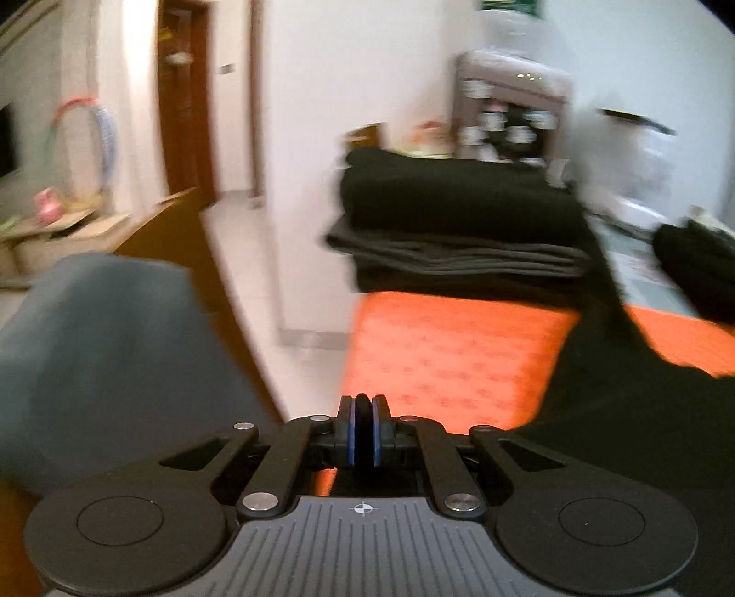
Relative to the camera, point x=480, y=322 sits at a depth of 323 mm.
Measured from the camera, point x=537, y=284 is 340 mm away.
For point x=579, y=219 versus point x=128, y=515, closer to the camera is point x=128, y=515.
A string stretched from point x=630, y=466 to point x=567, y=547 would measure 222 mm.
From the look of it, point x=630, y=466 is 179 mm from the camera.
Point x=567, y=547 has a depth from the camera of 42 mm.
Point x=100, y=328 is at a depth of 133 mm.
The direct distance between point x=100, y=328 and point x=480, y=322 works out to 309 mm.
